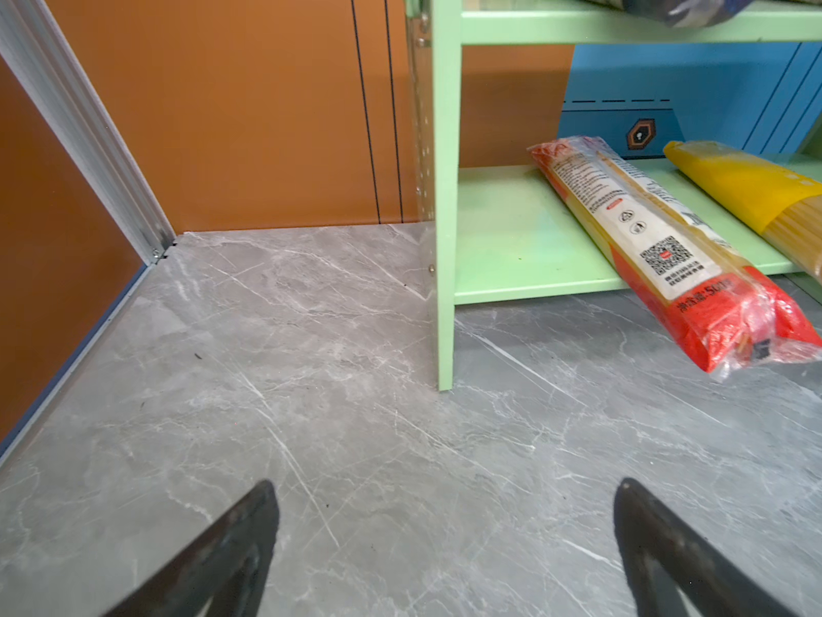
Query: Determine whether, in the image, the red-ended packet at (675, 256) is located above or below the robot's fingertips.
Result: Above.
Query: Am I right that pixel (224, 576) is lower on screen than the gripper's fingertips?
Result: Yes.
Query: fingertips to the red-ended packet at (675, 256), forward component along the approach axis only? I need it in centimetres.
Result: 15 cm.
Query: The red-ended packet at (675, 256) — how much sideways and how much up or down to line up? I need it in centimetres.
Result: Right: 15 cm; up: 1 cm.
